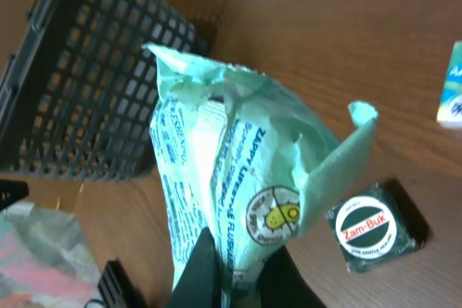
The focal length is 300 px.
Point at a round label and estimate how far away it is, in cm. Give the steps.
Location: (365, 221)
Edges: (365, 197), (365, 258)
Size in pixels = 258 − 197 = 61 px
Actual size ≈ 5.5 cm
Depth = focal length × actual size / size in pixels = 300 × 5.5 / 61 = 27.0 cm
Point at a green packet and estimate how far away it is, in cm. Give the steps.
Location: (376, 238)
Edges: (341, 246), (400, 214)
Size in pixels = √((400 − 341)² + (246 − 214)²) = 67 px
Actual size ≈ 6.2 cm
Depth = focal length × actual size / size in pixels = 300 × 6.2 / 67 = 27.8 cm
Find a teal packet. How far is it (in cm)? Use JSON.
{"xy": [258, 169], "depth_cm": 6.5}
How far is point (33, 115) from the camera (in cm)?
43.8
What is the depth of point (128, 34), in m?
0.482
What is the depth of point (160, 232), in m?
0.545
